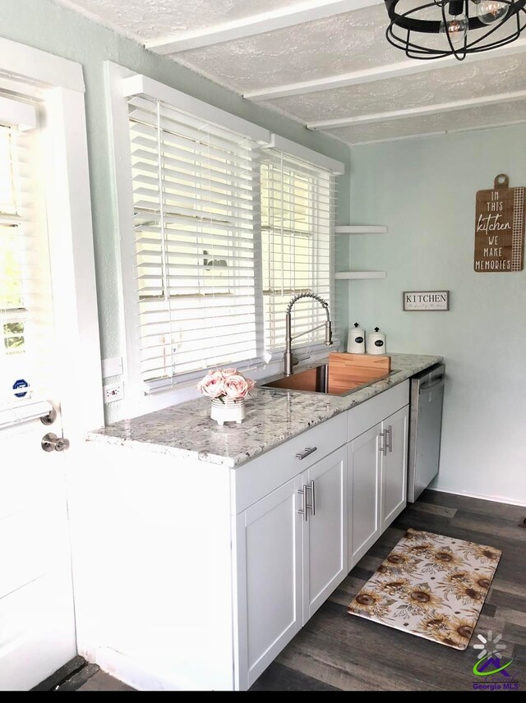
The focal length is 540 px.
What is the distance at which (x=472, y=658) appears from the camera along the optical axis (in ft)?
6.92

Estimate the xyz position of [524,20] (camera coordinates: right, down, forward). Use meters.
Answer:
(0.95, -1.20, 1.98)

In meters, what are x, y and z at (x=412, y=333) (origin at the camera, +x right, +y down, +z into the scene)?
(1.04, -0.13, 3.79)

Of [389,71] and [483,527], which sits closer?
[389,71]

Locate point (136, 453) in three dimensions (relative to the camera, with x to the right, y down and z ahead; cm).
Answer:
(-43, 35, 186)

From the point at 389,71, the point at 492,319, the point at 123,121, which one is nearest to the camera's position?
the point at 123,121

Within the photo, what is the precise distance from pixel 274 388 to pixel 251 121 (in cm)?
140

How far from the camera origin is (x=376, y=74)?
244 cm

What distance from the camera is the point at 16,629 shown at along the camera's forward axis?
1.84m

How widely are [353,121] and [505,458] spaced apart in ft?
7.63

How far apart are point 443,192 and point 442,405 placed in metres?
1.42

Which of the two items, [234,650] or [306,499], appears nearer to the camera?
[234,650]

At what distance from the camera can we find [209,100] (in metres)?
2.53

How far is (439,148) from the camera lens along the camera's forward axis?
11.7 feet

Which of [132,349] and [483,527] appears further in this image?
[483,527]

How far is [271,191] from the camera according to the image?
299cm

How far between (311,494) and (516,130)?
2.64 m

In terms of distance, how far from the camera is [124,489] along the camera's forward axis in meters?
1.91

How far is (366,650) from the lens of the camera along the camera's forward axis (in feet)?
7.14

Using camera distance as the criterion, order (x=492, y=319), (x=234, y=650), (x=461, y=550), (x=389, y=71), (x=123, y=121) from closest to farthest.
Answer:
(x=234, y=650) < (x=123, y=121) < (x=389, y=71) < (x=461, y=550) < (x=492, y=319)

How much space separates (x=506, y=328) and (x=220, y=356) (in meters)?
1.95

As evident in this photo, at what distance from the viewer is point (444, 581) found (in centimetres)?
264

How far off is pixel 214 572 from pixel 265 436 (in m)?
0.46
